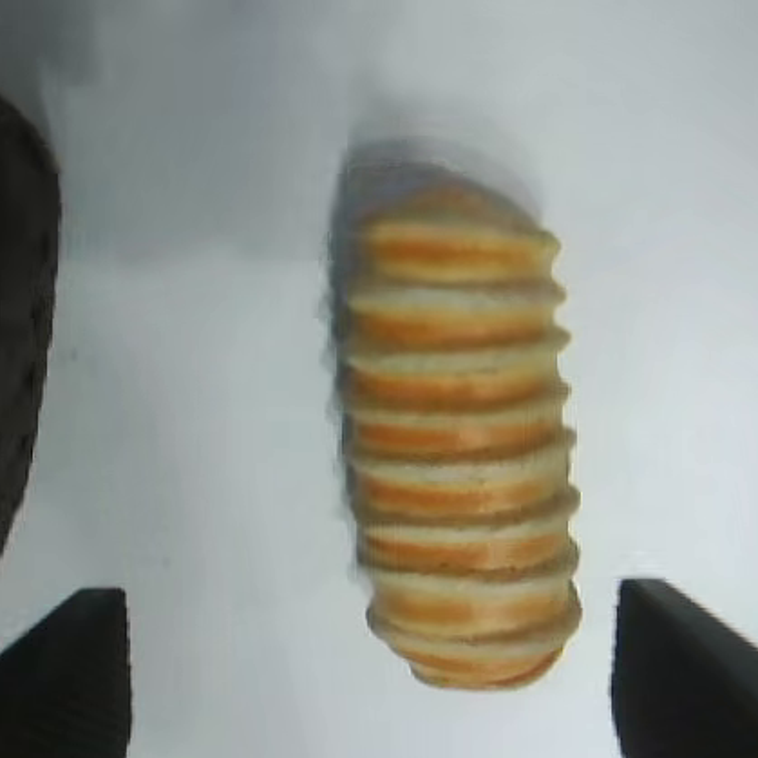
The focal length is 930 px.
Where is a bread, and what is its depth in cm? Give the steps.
Position in the image: (456, 454)
Edge pixels: (438, 163), (474, 691)
Size in the image = √((474 - 438)² + (691 - 163)²) = 529 px
Real size ≈ 14.1 cm
Distance = focal length × real size / size in the image = 930 × 14.1 / 529 = 24.8 cm
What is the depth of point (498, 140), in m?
0.248
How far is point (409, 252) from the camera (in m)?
0.222
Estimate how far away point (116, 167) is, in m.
0.251
